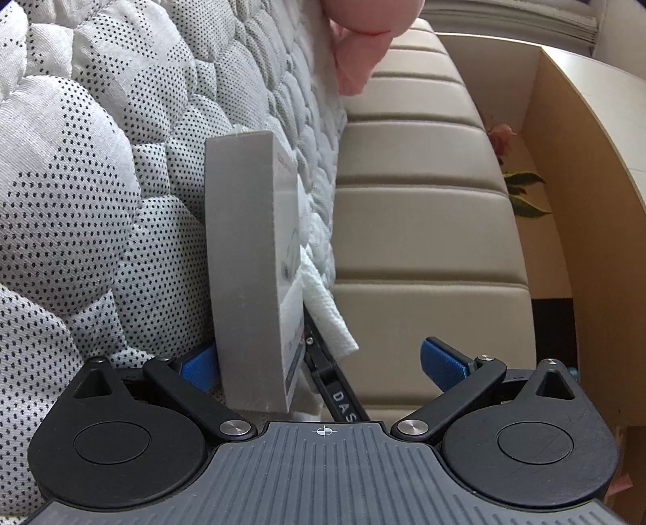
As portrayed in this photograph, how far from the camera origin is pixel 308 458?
53mm

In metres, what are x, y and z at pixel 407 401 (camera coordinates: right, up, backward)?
(0.110, -0.178, -0.355)

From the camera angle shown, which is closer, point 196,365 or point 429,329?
point 196,365

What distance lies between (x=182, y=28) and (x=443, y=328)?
0.44m

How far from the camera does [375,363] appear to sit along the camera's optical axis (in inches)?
15.14

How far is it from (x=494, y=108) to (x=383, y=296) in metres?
1.27

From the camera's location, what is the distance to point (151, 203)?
0.345 feet

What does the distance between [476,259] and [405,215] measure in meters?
0.14

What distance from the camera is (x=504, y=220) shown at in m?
0.47

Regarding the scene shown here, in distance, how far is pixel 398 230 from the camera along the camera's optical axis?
468mm

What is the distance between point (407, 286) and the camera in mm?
430

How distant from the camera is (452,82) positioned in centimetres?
66.6

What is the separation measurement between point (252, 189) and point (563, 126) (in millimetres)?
1326

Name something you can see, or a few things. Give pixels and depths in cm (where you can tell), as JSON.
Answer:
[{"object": "quilted mattress", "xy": [81, 162]}, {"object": "wooden shelf", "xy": [586, 162]}, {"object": "flat grey box", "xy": [246, 263], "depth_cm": 11.1}]

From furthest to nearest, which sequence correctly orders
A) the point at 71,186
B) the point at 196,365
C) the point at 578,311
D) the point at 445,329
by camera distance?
1. the point at 578,311
2. the point at 445,329
3. the point at 196,365
4. the point at 71,186

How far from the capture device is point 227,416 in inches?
2.60

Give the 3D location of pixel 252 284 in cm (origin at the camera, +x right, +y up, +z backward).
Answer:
(-2.7, -0.8, -11.1)

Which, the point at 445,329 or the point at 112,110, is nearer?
the point at 112,110
